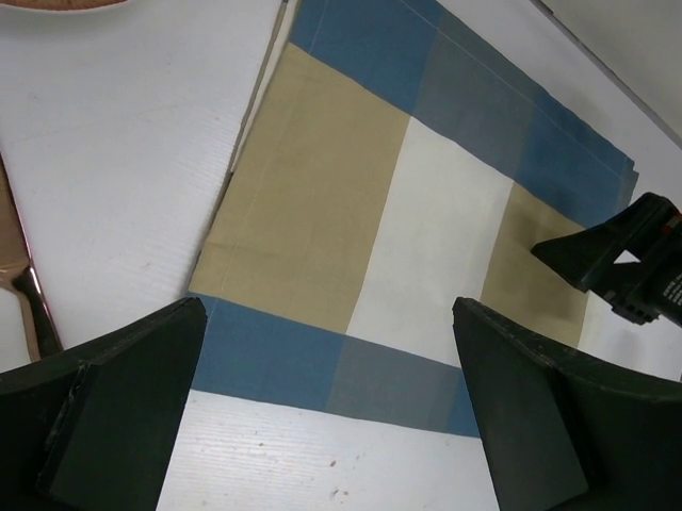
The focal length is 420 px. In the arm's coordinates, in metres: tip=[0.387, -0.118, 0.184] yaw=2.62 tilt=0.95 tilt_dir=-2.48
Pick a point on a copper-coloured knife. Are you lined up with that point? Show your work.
Copper-coloured knife: at (17, 270)
Going straight down, the gripper lands at: (226, 277)
Error right in the image ≈ -0.121 m
Error up in the image ≈ 0.009 m
Image right, in the arm's axes = (cos(yaw), sin(yaw)) = (cos(2.62), sin(2.62)) = (-0.867, 0.498)
Image up, in the arm's axes = (-sin(yaw), cos(yaw)) = (-0.498, -0.867)
Move = error right × image right + error up × image up = -0.121 × (-0.867, 0.498) + 0.009 × (-0.498, -0.867) = (0.100, -0.068) m
Target = tip + move = (0.387, -0.118) + (0.100, -0.068) = (0.487, -0.186) m
Distance to move = √(0.100² + (-0.068)²) = 0.121 m
Lined up (within 0.02 m)? 0.121 ≥ 0.02, so no
